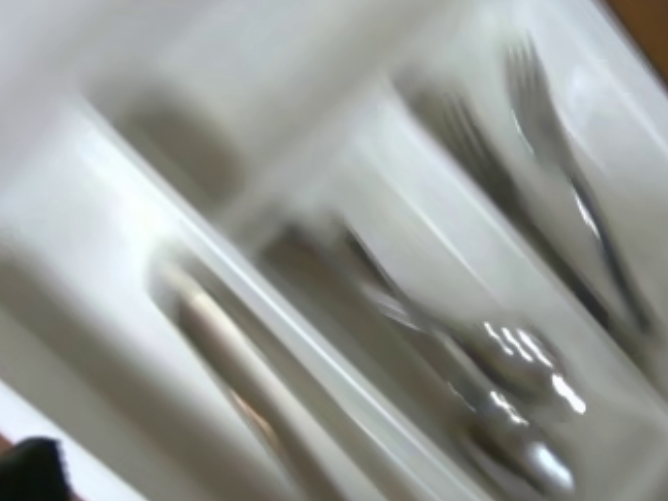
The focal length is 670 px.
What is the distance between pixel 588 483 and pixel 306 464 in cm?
16.6

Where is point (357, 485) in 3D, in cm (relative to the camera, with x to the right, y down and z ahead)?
(1.3, 12.4, 35.7)

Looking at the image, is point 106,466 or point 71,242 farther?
point 71,242

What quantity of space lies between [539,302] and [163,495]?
0.218m

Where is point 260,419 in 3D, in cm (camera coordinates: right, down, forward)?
(-3.7, 8.6, 34.6)

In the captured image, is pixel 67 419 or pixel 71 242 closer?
pixel 67 419

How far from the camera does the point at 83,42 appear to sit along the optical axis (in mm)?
326

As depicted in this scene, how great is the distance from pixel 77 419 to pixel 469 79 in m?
0.259

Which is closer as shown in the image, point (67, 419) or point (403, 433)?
point (67, 419)

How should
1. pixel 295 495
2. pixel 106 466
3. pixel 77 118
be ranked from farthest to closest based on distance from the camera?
pixel 295 495, pixel 77 118, pixel 106 466

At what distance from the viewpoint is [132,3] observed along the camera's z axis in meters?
0.331

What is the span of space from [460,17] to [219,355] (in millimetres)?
212

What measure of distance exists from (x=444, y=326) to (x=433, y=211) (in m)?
0.064

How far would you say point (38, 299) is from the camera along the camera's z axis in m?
0.324

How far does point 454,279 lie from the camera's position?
370 mm

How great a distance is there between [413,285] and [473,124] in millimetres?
95

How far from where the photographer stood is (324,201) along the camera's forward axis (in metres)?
0.355

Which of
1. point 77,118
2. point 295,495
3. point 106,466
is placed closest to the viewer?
point 106,466

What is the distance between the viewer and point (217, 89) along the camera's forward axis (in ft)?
1.115

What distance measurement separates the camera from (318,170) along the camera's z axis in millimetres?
342

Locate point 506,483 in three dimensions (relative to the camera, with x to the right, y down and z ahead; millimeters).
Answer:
(97, 131, 375)

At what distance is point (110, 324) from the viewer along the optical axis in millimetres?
332

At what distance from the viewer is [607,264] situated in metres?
0.386
